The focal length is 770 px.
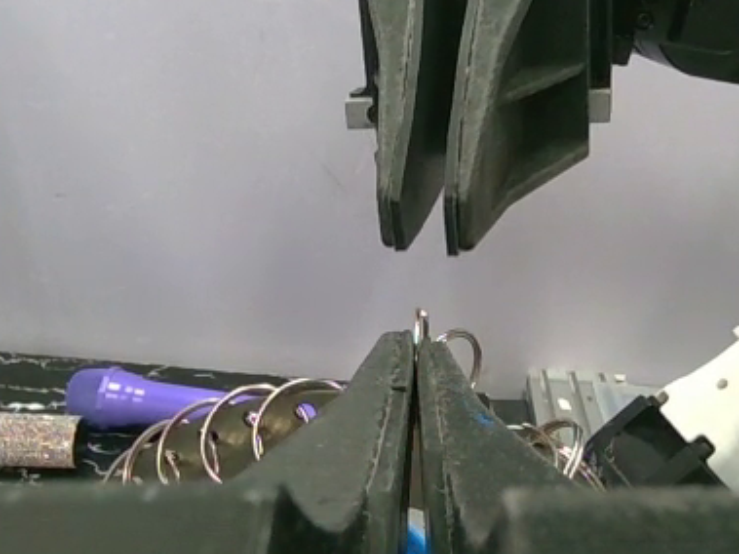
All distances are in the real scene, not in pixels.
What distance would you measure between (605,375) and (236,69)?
44.4cm

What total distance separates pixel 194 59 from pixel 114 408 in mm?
286

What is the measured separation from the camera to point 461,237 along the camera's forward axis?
0.521 feet

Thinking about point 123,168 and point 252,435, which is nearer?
point 252,435

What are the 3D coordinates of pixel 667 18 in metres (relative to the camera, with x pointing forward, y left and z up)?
(0.265, -0.107, 0.093)

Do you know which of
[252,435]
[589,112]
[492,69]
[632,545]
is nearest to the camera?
[632,545]

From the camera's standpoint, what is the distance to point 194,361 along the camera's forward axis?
2.497 ft

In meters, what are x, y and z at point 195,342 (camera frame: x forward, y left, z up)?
(0.751, 0.165, -0.063)

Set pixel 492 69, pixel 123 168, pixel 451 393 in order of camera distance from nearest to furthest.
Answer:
1. pixel 451 393
2. pixel 492 69
3. pixel 123 168

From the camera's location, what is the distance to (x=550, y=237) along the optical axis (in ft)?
2.210

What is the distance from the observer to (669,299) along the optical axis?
27.27 inches

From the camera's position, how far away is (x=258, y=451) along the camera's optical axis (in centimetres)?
60.1

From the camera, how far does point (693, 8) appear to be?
26.3 cm

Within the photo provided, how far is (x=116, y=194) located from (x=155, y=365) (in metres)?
0.171

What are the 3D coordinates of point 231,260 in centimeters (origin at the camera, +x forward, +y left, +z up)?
(70.7, 12.5, 1.5)

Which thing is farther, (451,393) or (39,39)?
(39,39)

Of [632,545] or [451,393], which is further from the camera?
[451,393]

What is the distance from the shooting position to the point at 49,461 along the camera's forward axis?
22.96 inches

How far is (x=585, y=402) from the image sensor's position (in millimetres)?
707

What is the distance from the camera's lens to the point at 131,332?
0.754 metres

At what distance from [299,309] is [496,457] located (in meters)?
0.642

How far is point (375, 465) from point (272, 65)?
1.878 ft

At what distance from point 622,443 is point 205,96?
1.395 ft
